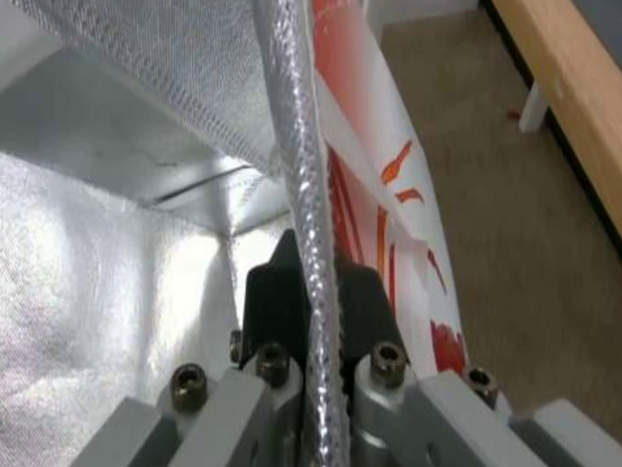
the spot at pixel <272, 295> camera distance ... 5in
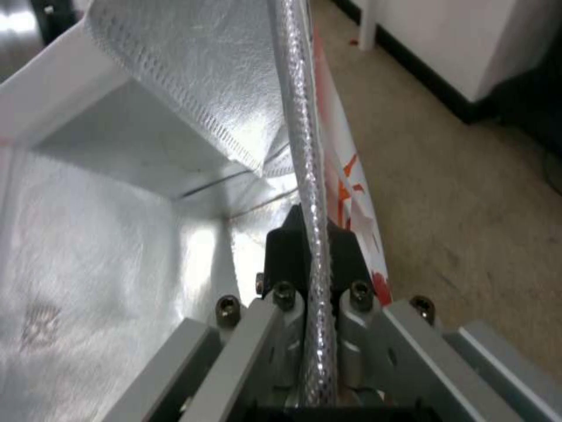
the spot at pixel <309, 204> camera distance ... 4in
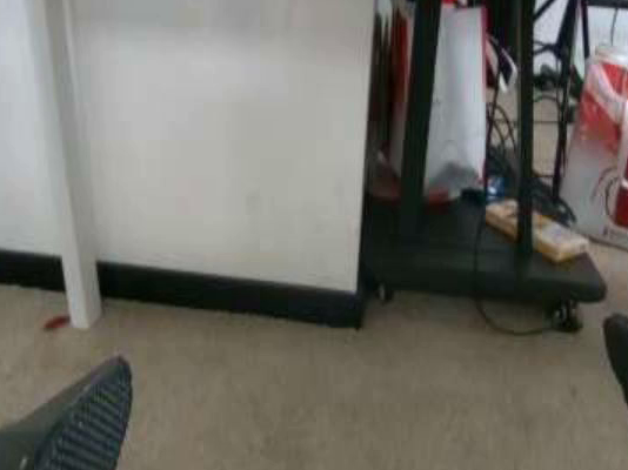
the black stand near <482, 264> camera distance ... 38in
